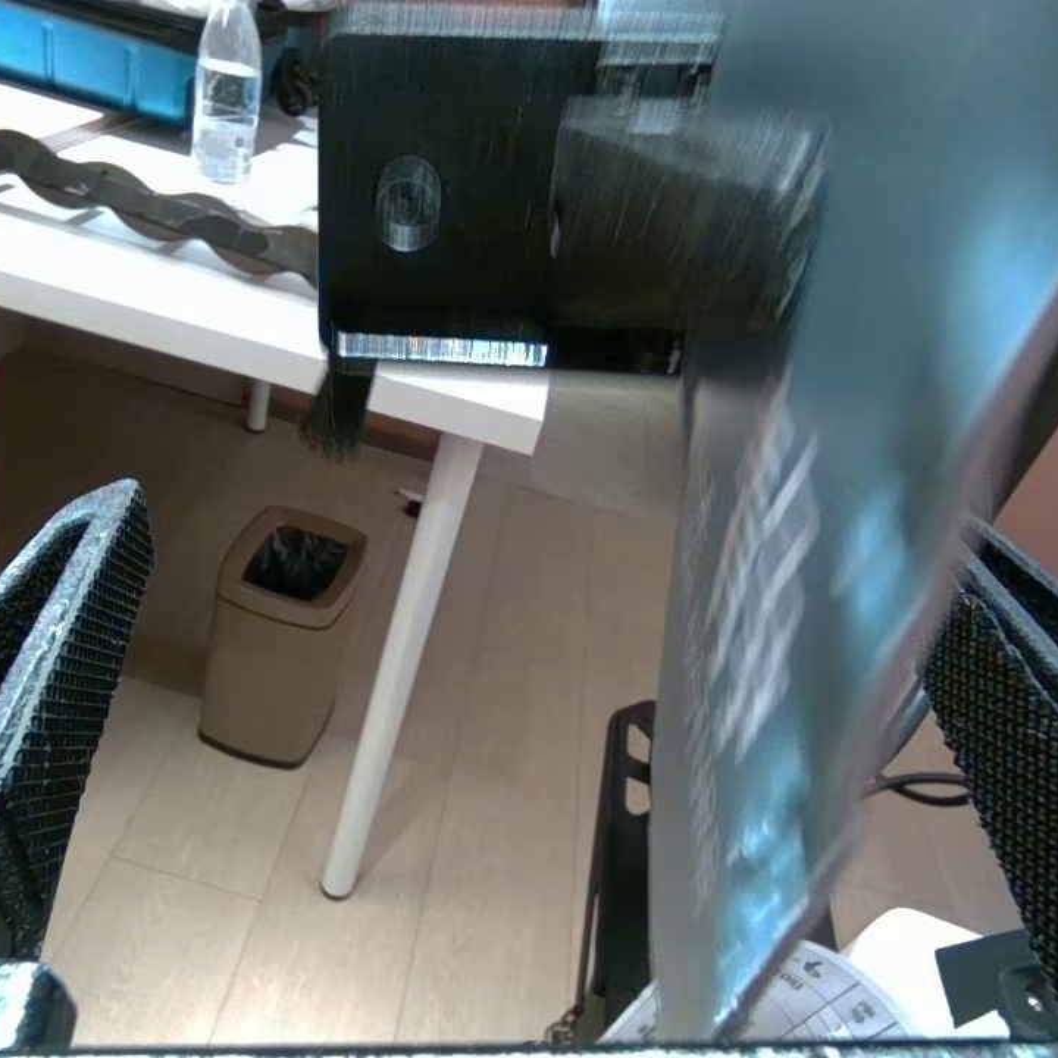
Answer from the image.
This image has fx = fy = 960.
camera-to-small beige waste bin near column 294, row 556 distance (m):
1.30
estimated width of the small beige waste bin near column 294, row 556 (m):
0.17
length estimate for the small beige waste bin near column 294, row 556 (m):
0.35
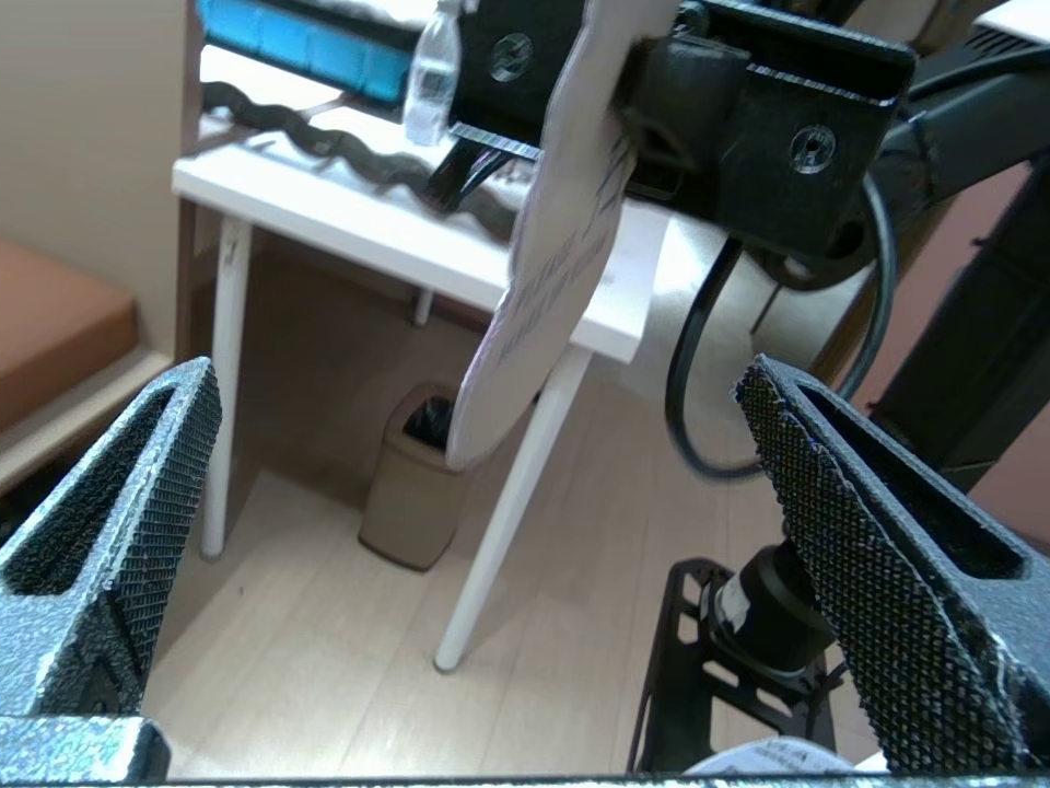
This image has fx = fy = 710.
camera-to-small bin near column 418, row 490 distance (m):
1.26
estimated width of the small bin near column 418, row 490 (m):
0.16
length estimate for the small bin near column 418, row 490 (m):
0.35
